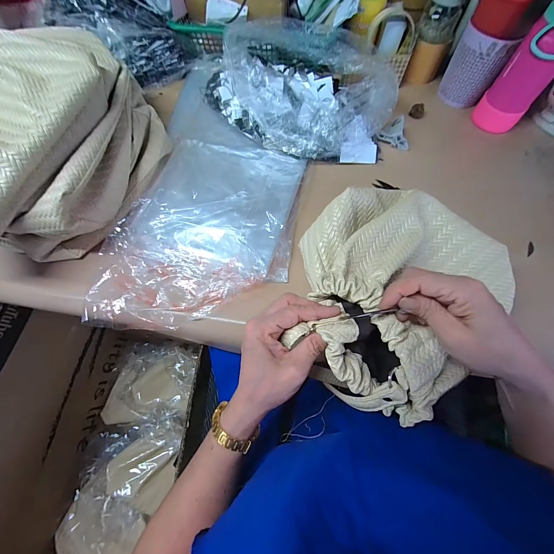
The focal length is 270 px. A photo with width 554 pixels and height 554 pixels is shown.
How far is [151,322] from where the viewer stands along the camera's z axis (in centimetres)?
39.4

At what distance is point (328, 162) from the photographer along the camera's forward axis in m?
0.499

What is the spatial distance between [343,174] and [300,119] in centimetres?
11.8

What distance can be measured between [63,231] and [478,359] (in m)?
0.487

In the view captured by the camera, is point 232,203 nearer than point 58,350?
Yes

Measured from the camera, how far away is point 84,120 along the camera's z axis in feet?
1.248

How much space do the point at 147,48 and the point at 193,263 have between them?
0.451 metres

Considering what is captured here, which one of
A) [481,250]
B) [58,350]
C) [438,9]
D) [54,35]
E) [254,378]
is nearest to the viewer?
[254,378]

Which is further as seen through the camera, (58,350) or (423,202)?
(58,350)

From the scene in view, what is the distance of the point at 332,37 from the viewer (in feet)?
1.557

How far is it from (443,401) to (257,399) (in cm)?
35.4

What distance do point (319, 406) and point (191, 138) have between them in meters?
0.496

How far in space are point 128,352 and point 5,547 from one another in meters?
0.509

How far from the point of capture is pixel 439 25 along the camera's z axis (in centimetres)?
50.5

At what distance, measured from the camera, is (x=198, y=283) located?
41.0 centimetres

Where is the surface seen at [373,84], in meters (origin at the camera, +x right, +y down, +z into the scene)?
(0.170, -0.341, 0.485)

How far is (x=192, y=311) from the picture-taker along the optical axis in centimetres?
38.4

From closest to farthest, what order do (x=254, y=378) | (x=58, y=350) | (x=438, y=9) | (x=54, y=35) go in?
(x=254, y=378) → (x=54, y=35) → (x=438, y=9) → (x=58, y=350)

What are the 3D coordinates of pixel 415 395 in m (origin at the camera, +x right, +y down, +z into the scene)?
(0.125, 0.107, 0.249)

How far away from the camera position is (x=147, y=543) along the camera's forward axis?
272mm

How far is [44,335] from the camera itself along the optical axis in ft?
2.103

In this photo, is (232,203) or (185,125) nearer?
(232,203)

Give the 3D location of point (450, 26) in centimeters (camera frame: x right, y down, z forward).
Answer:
(32.2, -46.5, 51.1)
